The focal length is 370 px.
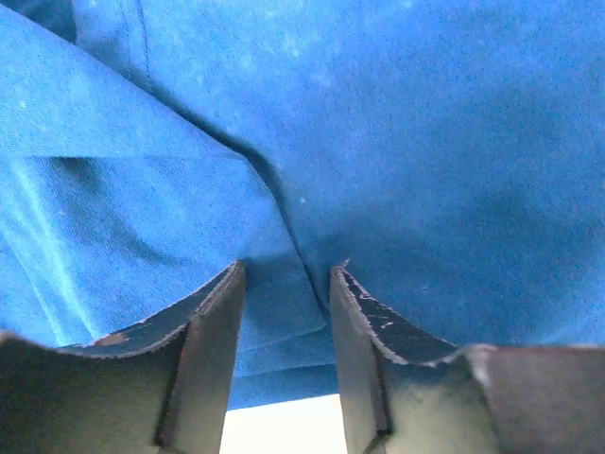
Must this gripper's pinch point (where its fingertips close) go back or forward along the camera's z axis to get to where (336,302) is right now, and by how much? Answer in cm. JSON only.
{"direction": "back", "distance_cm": 2.6}

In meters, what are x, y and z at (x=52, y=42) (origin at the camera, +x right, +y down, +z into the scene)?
(-0.077, -0.058, 0.113)

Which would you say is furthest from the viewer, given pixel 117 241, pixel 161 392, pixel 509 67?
pixel 117 241

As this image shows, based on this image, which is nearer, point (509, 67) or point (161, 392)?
point (161, 392)

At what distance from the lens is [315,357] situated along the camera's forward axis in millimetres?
155

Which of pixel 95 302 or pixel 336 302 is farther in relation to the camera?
pixel 95 302

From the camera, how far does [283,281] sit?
0.146 m

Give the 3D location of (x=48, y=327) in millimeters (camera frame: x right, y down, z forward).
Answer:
(-117, 46, 170)

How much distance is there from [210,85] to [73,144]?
0.164ft

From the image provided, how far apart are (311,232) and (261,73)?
0.194 feet

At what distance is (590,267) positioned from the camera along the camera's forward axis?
0.127 meters

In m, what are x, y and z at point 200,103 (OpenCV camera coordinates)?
(-0.036, -0.045, 0.131)

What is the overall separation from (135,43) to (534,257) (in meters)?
0.162

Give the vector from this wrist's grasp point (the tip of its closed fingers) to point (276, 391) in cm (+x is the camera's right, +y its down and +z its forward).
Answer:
(-0.5, 5.4, 1.4)

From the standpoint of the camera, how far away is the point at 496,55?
0.119 m

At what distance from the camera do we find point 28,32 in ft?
0.365

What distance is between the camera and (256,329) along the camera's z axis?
0.494ft

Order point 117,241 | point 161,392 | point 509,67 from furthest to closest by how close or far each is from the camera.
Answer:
point 117,241
point 509,67
point 161,392

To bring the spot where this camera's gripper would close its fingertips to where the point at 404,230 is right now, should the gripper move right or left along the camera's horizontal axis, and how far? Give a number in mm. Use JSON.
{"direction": "right", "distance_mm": 43}

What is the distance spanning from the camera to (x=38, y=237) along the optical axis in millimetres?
149

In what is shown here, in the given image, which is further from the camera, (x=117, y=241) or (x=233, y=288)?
(x=117, y=241)

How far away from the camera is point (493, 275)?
0.441 ft

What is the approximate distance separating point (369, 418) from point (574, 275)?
109 millimetres

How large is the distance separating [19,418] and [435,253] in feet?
0.414

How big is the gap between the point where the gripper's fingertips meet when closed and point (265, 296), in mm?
12

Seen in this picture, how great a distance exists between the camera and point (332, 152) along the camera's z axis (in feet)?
0.431

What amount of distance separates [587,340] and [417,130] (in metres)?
0.101
